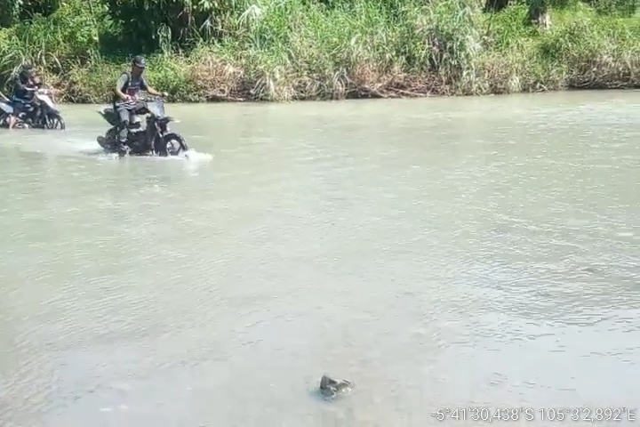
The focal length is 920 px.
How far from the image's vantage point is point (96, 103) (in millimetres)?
18422

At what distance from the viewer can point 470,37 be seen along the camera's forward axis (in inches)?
763

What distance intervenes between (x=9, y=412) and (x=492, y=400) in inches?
90.5

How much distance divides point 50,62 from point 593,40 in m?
11.8

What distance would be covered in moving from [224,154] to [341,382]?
7.55 m

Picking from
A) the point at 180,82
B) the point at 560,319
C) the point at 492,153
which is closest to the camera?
the point at 560,319

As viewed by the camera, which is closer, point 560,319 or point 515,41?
point 560,319

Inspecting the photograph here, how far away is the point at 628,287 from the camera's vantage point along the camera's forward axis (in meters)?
6.05

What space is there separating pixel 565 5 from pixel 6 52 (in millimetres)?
14884

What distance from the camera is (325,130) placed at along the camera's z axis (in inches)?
549

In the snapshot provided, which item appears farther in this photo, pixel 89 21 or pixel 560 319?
pixel 89 21

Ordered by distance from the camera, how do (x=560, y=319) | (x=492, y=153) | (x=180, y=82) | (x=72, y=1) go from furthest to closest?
(x=72, y=1) > (x=180, y=82) > (x=492, y=153) > (x=560, y=319)

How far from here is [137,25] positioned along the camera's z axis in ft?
65.8

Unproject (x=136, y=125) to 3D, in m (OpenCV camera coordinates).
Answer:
(-2.30, -1.10, 11.49)

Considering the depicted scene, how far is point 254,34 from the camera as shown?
19328 millimetres

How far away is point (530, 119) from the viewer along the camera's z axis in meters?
15.1

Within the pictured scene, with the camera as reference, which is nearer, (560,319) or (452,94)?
(560,319)

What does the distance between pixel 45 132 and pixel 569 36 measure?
1194 cm

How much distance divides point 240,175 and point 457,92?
10032 millimetres

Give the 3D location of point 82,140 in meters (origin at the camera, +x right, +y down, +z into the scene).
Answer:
(-3.42, -1.05, 13.20)

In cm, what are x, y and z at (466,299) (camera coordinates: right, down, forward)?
(93, 55, 587)

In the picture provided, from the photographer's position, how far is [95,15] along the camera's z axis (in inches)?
835

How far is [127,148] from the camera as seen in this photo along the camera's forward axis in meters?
11.5
